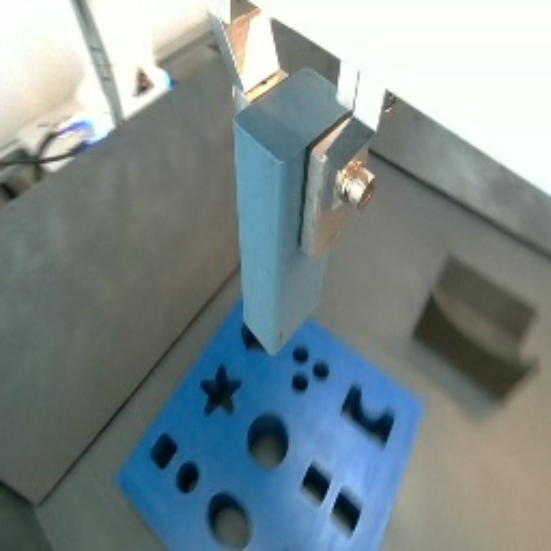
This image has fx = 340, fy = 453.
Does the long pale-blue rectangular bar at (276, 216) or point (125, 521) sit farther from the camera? point (125, 521)
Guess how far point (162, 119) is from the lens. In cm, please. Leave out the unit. 43.2
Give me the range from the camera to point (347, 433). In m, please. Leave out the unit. 0.342
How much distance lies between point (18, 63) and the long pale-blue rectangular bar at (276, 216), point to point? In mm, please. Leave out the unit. 916
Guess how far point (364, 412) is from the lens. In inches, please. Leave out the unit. 14.0
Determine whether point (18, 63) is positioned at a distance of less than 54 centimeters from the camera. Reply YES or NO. NO.
